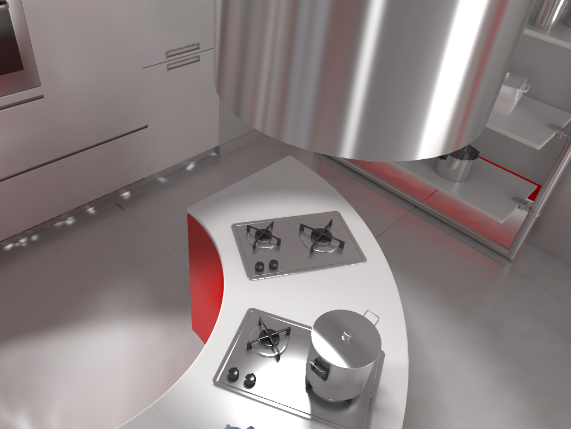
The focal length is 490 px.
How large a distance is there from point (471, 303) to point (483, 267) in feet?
1.14

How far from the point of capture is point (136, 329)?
2.55 m

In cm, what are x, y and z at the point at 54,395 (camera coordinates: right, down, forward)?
(-104, 82, 224)

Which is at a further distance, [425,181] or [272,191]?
[425,181]

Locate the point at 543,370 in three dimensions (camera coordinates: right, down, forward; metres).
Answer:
(1.36, 0.82, 2.60)

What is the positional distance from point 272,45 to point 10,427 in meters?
2.09

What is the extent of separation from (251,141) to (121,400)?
2.33 metres

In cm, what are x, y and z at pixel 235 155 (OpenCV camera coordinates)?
(-39, -46, 386)

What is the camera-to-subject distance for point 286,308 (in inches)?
64.2

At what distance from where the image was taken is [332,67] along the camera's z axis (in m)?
0.83

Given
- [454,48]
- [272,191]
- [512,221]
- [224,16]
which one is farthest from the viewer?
[512,221]

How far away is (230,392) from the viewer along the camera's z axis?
4.53 feet

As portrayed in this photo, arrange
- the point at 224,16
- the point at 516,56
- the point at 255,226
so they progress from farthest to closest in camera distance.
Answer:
the point at 516,56 > the point at 255,226 > the point at 224,16

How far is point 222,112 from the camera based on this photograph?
3629 mm

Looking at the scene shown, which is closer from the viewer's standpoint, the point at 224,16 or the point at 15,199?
the point at 224,16

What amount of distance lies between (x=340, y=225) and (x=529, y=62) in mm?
1847

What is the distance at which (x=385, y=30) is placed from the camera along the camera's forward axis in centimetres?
78

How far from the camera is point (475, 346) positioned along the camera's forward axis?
2675 mm

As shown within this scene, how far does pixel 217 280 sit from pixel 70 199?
5.07 feet

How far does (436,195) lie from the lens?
3.71 meters

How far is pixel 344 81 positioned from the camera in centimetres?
84

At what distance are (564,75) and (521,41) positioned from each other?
32 centimetres

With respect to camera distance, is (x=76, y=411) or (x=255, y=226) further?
(x=76, y=411)
